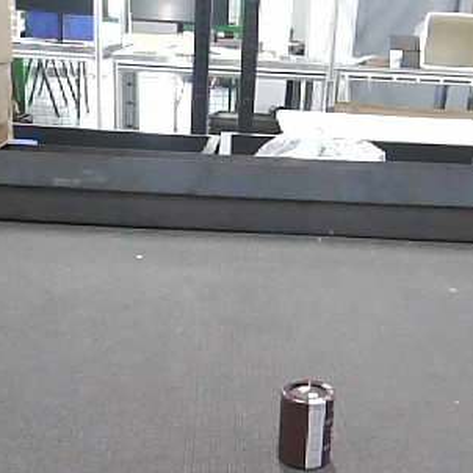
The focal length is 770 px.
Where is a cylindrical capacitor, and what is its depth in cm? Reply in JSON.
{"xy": [307, 400], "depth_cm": 41.2}
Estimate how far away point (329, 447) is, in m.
0.438
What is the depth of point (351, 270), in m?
0.773
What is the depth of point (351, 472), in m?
0.435
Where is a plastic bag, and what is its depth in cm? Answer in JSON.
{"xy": [290, 144], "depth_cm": 155.3}
